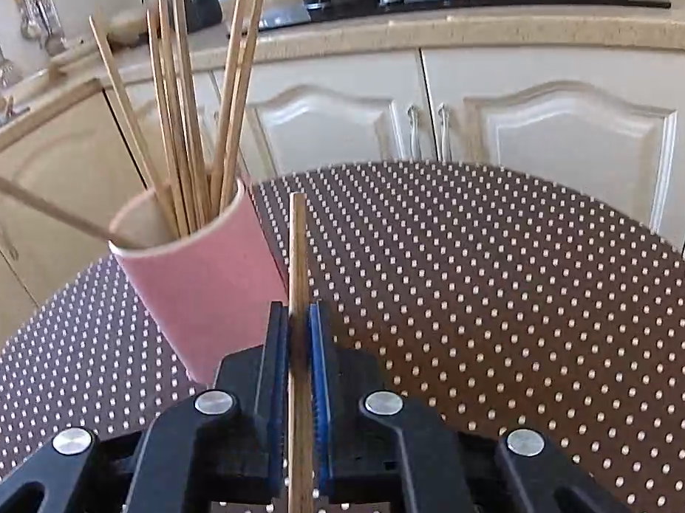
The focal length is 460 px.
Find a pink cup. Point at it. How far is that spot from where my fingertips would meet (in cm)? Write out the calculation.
Where the fingertips would meet: at (303, 325), depth ≈ 12.9 cm
Pink cup: at (204, 288), depth ≈ 22.3 cm
Ahead = object depth − fingertip depth = 22.3 − 12.9 = 9.4 cm
Right of the fingertips ≈ -4.9 cm
Down from the fingertips ≈ 0.8 cm
Total distance = √(ahead² + right² + down²) = √(9.4² + (-4.9)² + 0.8²) = 10.6 cm
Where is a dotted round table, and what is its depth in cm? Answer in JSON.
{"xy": [518, 307], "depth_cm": 25.3}
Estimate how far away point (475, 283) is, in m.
0.282
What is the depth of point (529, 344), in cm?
22.7
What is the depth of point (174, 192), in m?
0.268
